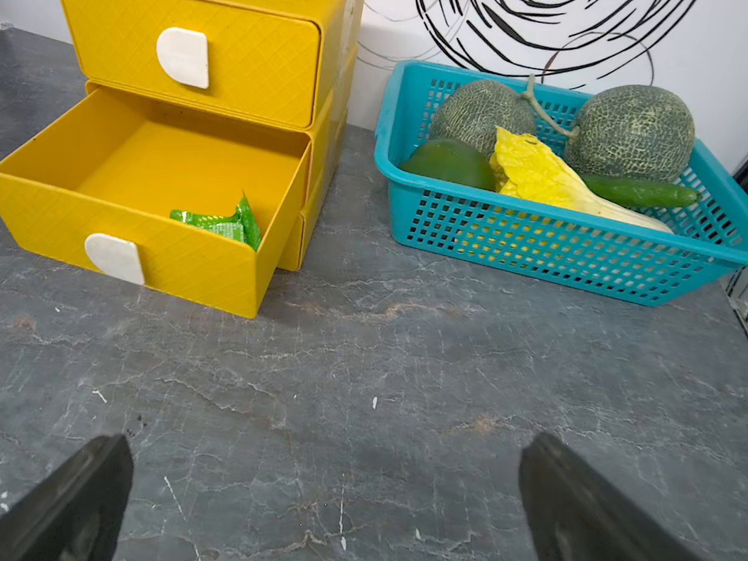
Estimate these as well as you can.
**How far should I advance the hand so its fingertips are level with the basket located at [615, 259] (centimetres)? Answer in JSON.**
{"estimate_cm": 25.9}

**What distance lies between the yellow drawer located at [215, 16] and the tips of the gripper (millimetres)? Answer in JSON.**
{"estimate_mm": 255}

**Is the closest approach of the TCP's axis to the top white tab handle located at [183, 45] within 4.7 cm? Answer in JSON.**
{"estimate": false}

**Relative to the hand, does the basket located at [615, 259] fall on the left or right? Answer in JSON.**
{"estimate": "right"}

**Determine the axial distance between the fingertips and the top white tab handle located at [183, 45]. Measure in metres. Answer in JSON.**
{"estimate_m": 0.232}

